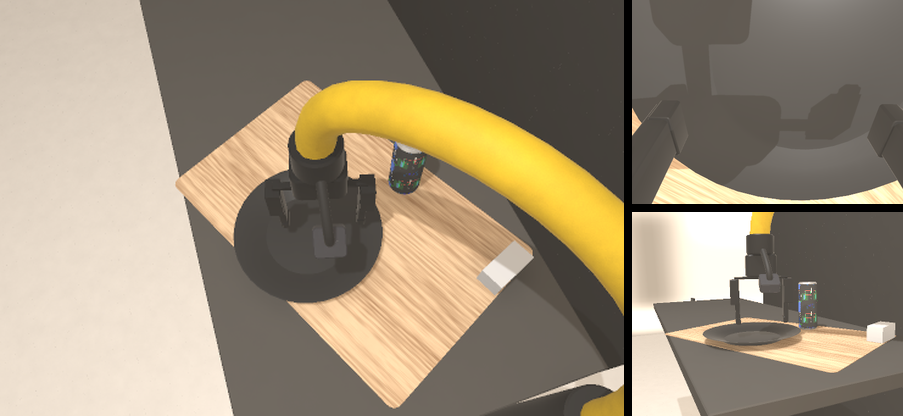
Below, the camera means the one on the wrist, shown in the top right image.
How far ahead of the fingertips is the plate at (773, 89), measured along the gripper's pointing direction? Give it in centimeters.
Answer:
3.4 centimeters.
